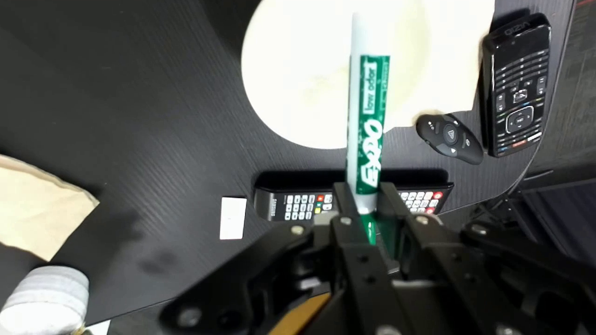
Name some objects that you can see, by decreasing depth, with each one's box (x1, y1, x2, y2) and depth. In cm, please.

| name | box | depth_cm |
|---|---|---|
| small white paper | [220, 197, 247, 240] | 37.6 |
| white paper cup | [0, 266, 89, 335] | 34.7 |
| black remote control | [254, 183, 454, 221] | 34.5 |
| black remote control | [416, 114, 483, 165] | 32.2 |
| cream napkin | [0, 155, 99, 261] | 31.8 |
| black remote control | [481, 13, 551, 157] | 28.4 |

